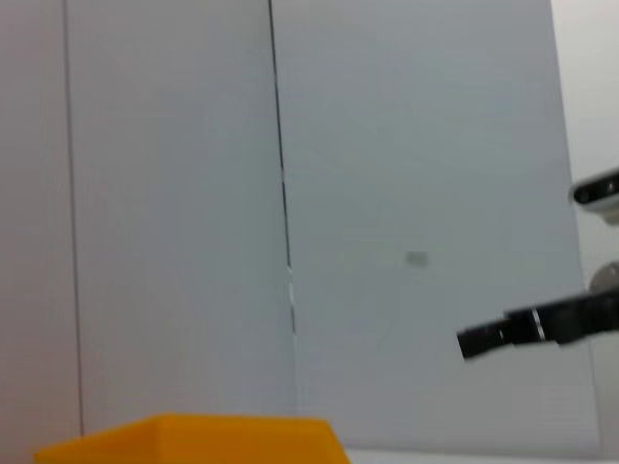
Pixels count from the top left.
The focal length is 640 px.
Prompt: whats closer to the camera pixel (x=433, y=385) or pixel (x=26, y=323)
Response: Pixel (x=26, y=323)

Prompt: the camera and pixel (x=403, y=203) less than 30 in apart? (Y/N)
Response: N

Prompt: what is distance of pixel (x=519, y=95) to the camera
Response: 33.2 in

